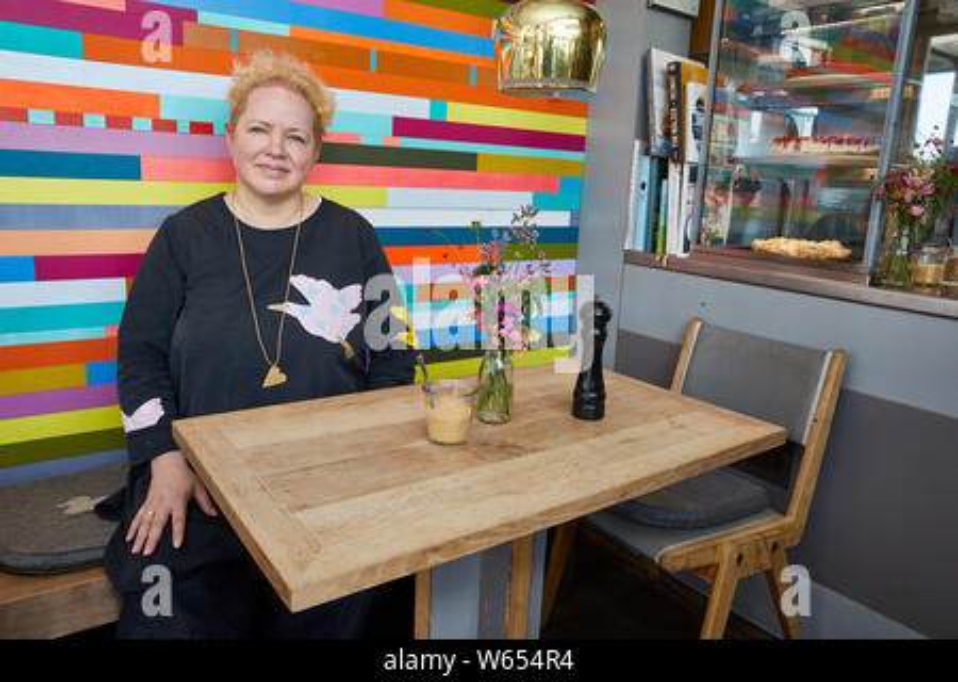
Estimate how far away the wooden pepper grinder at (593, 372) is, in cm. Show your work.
Opposite edges: (596, 298), (587, 421)
True size ≈ 25.6 cm
Size in the image = √((596 - 587)² + (421 - 298)²) = 123 px
Focal length ≈ 680 px
Depth = focal length × true size / size in the image = 680 × 25.6 / 123 = 141.5 cm
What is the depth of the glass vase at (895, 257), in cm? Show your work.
Opposite edges: (896, 219), (892, 287)
True size ≈ 17.7 cm
Size in the image = √((896 - 892)² + (287 - 219)²) = 68 px
Depth = focal length × true size / size in the image = 680 × 17.7 / 68 = 177.0 cm
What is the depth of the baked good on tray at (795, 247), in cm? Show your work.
Opposite edges: (750, 244), (851, 252)
True size ≈ 31.2 cm
Size in the image = √((851 - 750)² + (252 - 244)²) = 101 px
Depth = focal length × true size / size in the image = 680 × 31.2 / 101 = 210.1 cm
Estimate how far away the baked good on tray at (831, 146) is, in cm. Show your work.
Opposite edges: (769, 146), (879, 144)
True size ≈ 34.8 cm
Size in the image = √((879 - 769)² + (146 - 144)²) = 110 px
Depth = focal length × true size / size in the image = 680 × 34.8 / 110 = 215.1 cm
